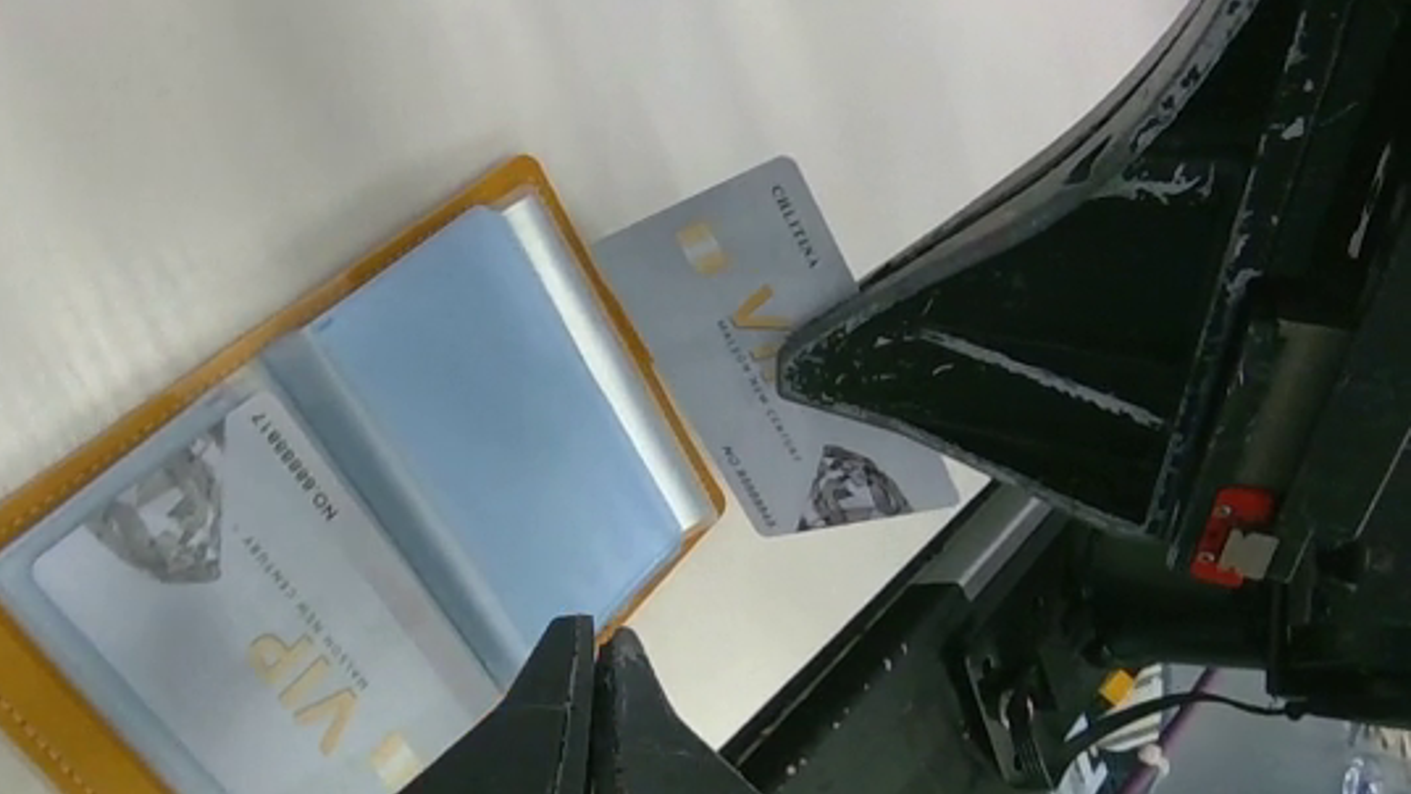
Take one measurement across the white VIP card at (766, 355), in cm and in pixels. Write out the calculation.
True size ≈ 8.2 cm
Endpoints: (689, 200), (850, 522)
Size in pixels = √((850 − 689)² + (522 − 200)²) = 360 px
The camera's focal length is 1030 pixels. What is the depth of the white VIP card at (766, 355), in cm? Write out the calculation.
Depth = focal length × true size ÷ size in pixels = 1030 × 8.2 ÷ 360 = 23.5 cm
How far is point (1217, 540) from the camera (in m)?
0.163
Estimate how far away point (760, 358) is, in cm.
22.3
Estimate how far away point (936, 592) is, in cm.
35.1
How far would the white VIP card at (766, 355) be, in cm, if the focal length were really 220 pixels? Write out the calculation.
Depth = focal length × true size ÷ size in pixels = 220 × 8.2 ÷ 360 = 5.0 cm
